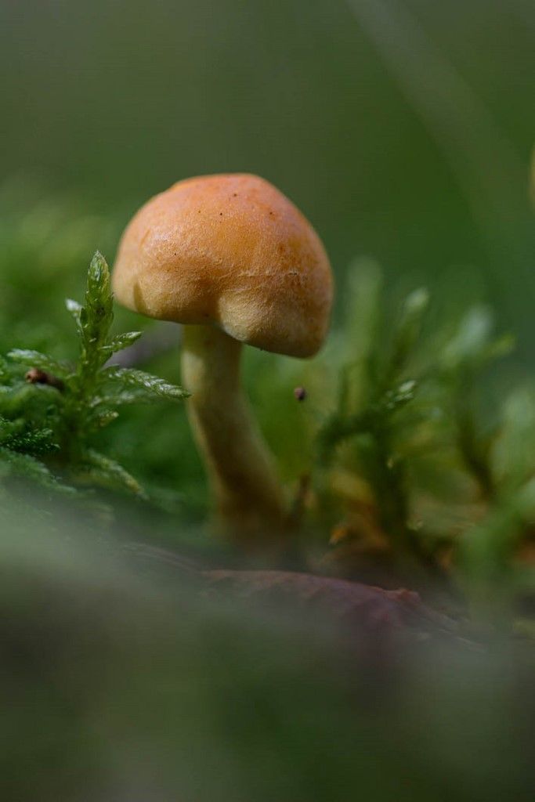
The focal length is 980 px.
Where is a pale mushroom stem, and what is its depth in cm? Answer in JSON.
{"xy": [229, 435], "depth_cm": 10.1}
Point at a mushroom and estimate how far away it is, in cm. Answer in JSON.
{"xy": [222, 308], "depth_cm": 8.7}
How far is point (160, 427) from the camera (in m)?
0.114
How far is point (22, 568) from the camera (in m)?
0.067
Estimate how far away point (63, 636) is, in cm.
6.6
